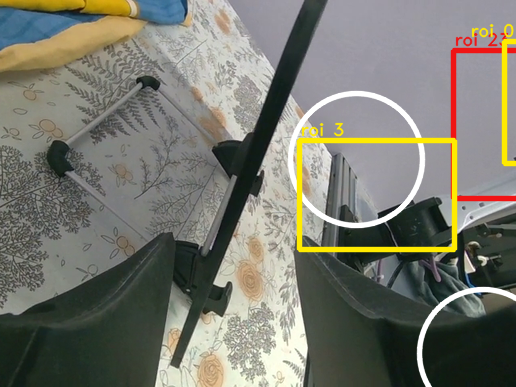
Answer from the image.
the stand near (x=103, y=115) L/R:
Left
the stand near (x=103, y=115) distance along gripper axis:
0.146 meters
